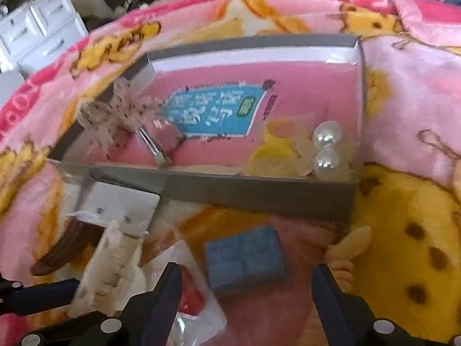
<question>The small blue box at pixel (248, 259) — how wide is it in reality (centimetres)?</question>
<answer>4.2cm</answer>
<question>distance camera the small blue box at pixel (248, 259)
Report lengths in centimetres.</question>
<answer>15.2cm</answer>
